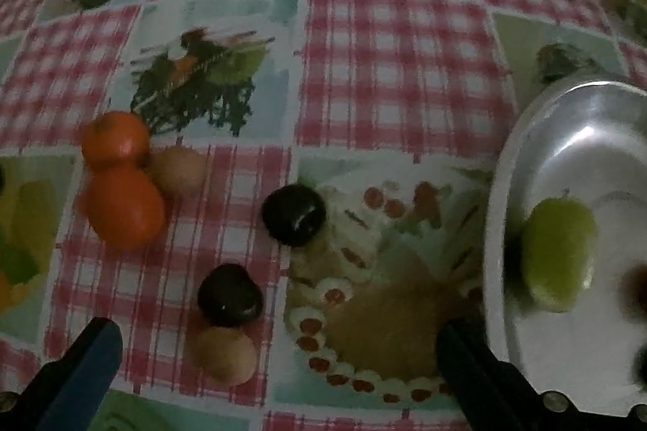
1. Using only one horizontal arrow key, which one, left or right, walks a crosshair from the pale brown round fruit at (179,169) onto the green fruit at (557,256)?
right
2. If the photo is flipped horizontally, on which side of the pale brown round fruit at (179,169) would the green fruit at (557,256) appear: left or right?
left
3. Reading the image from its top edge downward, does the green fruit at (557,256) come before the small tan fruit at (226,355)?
yes
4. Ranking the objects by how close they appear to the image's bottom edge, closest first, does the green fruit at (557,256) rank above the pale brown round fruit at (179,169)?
yes
